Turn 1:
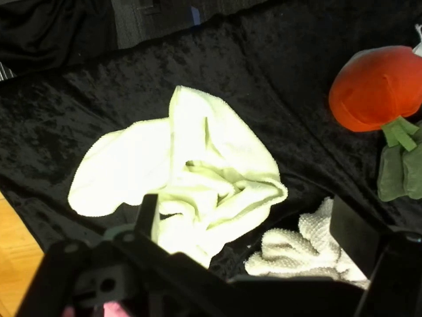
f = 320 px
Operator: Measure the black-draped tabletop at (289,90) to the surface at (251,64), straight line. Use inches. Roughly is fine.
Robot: 2 inches
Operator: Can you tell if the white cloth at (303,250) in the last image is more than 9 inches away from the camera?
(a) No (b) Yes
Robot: b
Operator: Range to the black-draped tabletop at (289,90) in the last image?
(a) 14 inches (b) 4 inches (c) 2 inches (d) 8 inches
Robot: a
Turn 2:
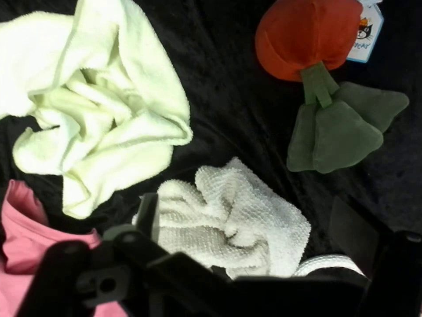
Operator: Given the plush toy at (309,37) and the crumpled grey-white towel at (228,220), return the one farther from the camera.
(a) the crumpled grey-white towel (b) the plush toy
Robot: a
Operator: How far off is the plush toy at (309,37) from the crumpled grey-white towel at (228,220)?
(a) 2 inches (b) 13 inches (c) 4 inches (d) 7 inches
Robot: d
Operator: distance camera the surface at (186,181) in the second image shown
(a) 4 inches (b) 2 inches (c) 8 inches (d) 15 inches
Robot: d
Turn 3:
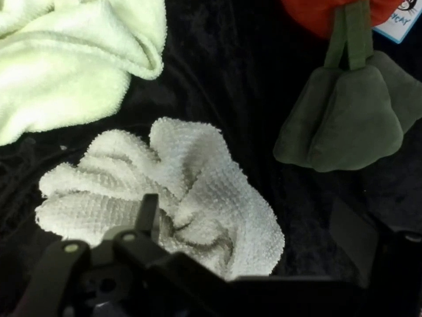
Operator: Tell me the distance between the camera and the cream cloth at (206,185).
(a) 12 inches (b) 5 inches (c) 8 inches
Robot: c
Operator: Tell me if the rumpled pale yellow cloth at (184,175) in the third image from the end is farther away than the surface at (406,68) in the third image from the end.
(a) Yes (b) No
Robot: a
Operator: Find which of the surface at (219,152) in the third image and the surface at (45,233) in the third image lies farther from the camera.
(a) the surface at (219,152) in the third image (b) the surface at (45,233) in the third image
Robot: b
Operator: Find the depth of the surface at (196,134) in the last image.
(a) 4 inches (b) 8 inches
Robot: b
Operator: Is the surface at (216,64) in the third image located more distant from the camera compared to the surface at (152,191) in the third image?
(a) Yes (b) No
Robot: a
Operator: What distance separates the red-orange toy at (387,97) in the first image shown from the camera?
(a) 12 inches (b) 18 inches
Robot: a
